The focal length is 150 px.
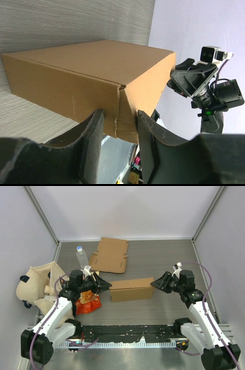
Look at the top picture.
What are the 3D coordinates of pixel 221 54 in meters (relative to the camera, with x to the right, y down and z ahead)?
(0.252, -0.098, 0.381)

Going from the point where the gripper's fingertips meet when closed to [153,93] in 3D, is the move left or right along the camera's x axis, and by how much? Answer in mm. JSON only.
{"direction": "right", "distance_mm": 46}

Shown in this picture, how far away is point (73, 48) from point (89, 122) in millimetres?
195

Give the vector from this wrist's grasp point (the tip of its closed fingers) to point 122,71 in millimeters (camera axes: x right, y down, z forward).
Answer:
(4, -40, 7)

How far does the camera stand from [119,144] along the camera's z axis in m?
0.74

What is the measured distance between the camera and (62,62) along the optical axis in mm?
172

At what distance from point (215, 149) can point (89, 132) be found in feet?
0.22

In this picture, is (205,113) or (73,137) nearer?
(73,137)

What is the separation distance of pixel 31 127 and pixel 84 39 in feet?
0.68

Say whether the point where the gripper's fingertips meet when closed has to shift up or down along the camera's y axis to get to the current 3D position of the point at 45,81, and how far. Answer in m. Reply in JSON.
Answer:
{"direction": "up", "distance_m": 0.031}

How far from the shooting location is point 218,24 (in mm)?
654

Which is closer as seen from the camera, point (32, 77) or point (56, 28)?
point (32, 77)

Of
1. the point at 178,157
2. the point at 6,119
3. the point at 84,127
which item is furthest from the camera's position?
the point at 6,119

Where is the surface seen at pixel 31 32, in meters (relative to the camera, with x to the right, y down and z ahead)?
(-0.139, -0.091, 0.226)

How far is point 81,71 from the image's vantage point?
0.485ft

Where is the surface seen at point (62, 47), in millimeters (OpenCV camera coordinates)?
(-106, -81, 264)

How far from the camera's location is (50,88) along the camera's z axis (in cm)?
17.0

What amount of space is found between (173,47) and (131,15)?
0.34 meters

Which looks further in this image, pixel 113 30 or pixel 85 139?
pixel 113 30

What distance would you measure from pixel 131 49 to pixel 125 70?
5.39 inches

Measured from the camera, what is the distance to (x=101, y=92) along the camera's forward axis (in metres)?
0.13

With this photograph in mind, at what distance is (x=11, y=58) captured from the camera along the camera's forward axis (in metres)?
0.19

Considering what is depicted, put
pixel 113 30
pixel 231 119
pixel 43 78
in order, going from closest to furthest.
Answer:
1. pixel 43 78
2. pixel 113 30
3. pixel 231 119

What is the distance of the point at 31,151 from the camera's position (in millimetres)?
35

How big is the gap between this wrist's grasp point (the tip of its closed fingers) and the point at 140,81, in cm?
3.6

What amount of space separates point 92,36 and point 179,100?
63.4 cm

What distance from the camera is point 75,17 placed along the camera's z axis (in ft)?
0.97
